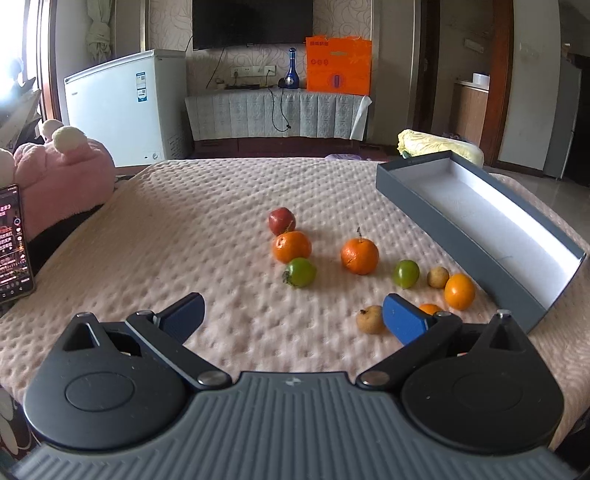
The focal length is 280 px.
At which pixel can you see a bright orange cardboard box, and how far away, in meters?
[339, 64], 1.478 meters

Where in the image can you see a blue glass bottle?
(292,70)

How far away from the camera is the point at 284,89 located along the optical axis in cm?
174.4

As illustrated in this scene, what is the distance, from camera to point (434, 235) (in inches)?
12.43

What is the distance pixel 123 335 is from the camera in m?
0.08

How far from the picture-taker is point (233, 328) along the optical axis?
0.718 ft

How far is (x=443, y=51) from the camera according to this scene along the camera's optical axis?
256.3cm

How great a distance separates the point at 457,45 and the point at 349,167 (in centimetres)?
359.0

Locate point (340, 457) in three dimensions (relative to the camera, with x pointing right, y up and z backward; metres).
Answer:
(0.008, -0.039, -0.035)

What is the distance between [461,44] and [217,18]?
3009 mm

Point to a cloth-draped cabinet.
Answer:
(274, 114)

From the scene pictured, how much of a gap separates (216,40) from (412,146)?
190.9 centimetres

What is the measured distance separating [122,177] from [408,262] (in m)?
0.58

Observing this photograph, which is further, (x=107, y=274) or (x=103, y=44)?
(x=103, y=44)

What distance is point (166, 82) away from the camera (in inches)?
58.43

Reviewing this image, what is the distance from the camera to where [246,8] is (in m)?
1.52

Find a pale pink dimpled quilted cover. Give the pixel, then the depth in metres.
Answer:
(221,206), 0.398 metres

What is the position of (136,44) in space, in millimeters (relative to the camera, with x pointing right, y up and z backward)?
(-1340, 1595, -1649)

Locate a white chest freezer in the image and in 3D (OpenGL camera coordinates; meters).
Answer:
[125, 107], at (-1.100, 0.805, -1.413)

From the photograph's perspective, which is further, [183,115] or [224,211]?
[183,115]

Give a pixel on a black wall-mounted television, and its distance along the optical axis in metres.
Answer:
[253,22], 1.594 metres

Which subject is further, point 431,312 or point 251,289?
point 251,289

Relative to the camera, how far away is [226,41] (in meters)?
1.68
